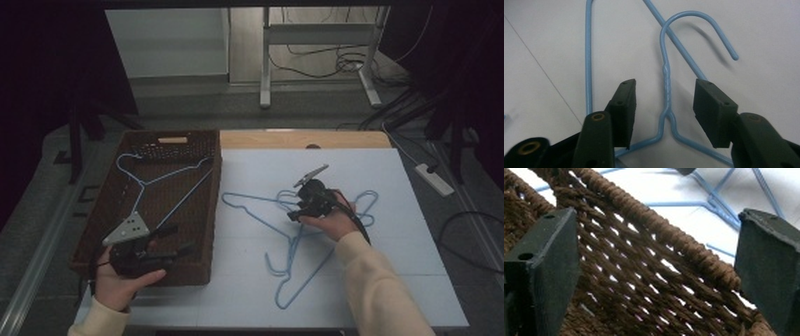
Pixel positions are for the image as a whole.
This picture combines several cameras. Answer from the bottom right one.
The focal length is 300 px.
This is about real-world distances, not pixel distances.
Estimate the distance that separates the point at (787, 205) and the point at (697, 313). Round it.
From the point at (787, 205) to the point at (697, 313) it is 29 cm.

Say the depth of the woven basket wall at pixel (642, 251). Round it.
The image puts the woven basket wall at pixel (642, 251) at a depth of 16 cm.

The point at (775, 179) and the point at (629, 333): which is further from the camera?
Between the point at (775, 179) and the point at (629, 333), the more distant from the lens is the point at (775, 179).

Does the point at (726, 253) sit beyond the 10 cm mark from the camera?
Yes.

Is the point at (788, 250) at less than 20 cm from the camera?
Yes.

